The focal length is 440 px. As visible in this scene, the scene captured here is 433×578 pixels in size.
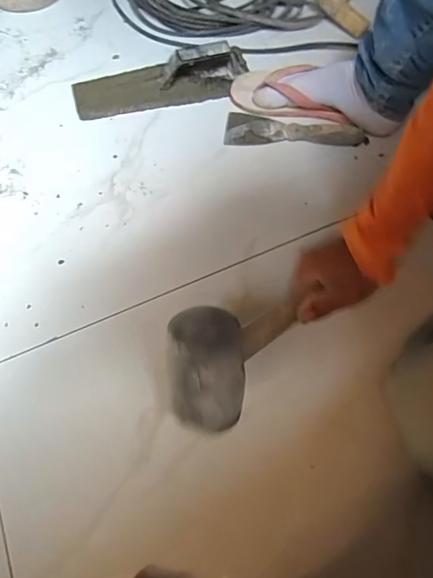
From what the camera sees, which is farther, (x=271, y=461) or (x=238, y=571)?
(x=271, y=461)

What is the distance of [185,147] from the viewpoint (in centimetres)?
65.0

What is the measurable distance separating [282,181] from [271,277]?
166mm

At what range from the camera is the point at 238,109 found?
27.17 inches

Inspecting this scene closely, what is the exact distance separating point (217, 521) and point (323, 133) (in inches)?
20.47

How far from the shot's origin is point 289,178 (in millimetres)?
637

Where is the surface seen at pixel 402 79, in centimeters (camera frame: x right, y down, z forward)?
(24.6, -28.0, 57.5)

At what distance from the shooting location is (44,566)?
40.4 centimetres

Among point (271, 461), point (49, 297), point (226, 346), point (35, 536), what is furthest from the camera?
point (49, 297)

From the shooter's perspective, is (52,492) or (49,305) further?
(49,305)

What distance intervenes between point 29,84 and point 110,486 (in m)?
0.64

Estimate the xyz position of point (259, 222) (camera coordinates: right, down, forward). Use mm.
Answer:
(57, -94, 598)

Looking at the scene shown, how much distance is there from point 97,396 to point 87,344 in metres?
0.06

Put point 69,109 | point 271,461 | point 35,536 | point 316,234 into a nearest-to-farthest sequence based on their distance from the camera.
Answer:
1. point 35,536
2. point 271,461
3. point 316,234
4. point 69,109

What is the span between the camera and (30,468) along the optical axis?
433 mm

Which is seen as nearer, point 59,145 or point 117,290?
point 117,290

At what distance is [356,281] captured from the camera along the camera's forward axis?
0.44m

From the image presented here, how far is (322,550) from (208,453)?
12.7 centimetres

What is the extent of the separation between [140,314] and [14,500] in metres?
0.22

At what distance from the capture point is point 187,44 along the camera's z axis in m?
0.78

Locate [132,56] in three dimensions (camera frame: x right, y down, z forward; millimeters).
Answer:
(-152, -426, 740)

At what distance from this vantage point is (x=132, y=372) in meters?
0.49

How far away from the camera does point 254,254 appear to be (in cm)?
56.8
